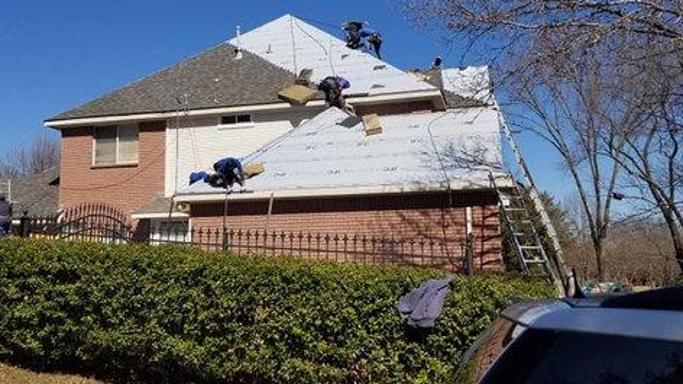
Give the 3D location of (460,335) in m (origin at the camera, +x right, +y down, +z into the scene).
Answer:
(1.26, 1.52, 8.10)

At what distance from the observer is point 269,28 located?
2699cm

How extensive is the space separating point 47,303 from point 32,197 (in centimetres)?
1981

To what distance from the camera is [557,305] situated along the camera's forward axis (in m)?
2.41

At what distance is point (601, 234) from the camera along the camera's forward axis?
2309 cm

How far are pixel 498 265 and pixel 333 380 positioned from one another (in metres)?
5.70

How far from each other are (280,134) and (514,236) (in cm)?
1091

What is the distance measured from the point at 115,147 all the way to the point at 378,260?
528 inches

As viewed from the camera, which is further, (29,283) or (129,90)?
(129,90)

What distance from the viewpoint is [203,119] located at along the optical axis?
22931 mm

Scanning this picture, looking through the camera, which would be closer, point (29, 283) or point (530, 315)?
point (530, 315)

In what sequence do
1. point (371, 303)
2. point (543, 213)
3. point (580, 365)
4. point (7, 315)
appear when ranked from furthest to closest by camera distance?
point (543, 213) → point (7, 315) → point (371, 303) → point (580, 365)

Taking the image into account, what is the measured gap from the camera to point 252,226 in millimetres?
15310

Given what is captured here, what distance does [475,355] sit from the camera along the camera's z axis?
101 inches

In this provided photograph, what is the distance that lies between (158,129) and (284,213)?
383 inches

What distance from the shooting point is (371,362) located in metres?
8.27

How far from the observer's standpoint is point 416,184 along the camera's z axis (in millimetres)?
13607

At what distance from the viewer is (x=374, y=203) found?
1431 centimetres

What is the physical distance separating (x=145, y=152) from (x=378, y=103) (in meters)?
7.61

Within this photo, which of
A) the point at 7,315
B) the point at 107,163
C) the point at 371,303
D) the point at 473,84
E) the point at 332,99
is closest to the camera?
the point at 371,303

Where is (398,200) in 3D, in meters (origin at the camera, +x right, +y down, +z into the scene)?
(1.06, 0.16, 14.08)

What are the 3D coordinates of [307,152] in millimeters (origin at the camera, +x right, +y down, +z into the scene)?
(-733, -842, 16303)
